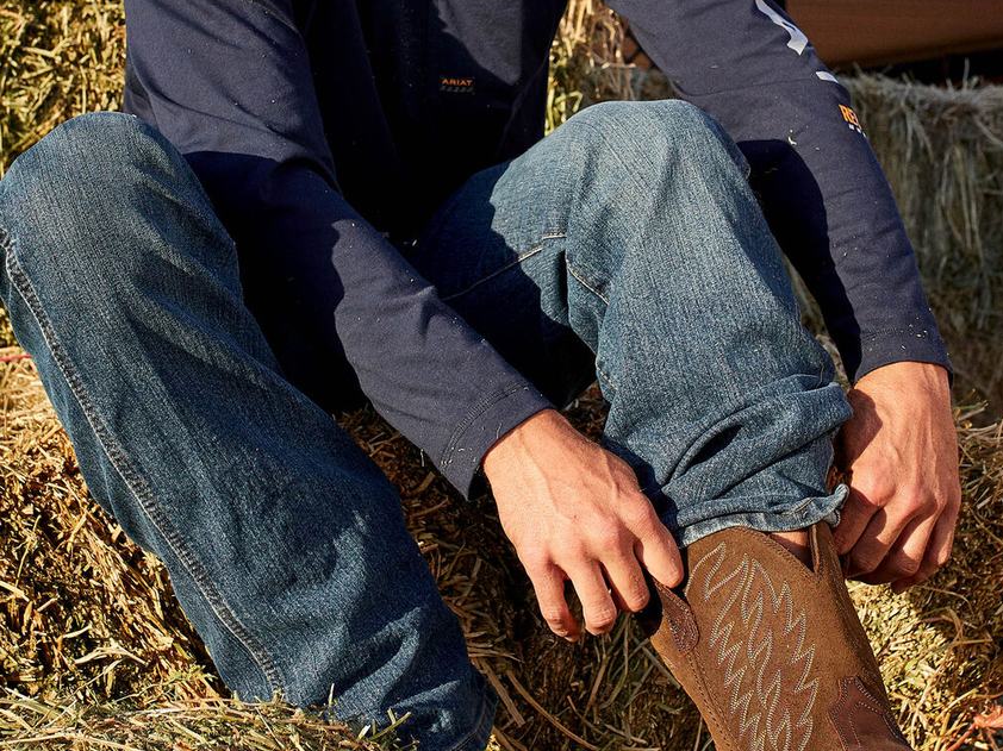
The camera sees the boot shaft near (773, 667) at a depth of 137 centimetres.
The range from the camera to the jean cuff near (772, 518) is 137 centimetres.
Between the jean cuff near (772, 518) and the boot shaft near (773, 667), the distance is 10 centimetres.
